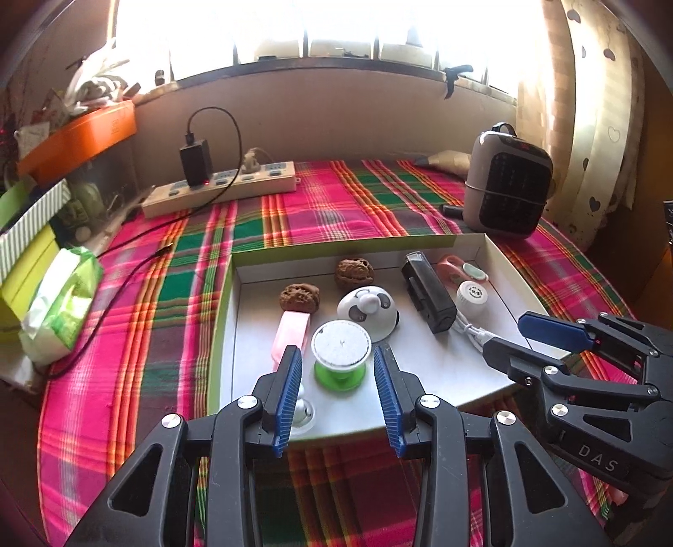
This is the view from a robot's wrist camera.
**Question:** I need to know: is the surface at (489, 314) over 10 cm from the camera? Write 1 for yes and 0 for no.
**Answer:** 1

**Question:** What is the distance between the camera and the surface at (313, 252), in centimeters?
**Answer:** Approx. 21.1 cm

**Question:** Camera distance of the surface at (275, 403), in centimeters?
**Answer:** Approx. 7.8 cm

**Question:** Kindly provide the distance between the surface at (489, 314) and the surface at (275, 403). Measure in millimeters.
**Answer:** Approx. 197 mm

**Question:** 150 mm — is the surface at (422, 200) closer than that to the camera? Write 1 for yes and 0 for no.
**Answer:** 0

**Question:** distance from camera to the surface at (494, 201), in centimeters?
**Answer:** Approx. 25.3 cm

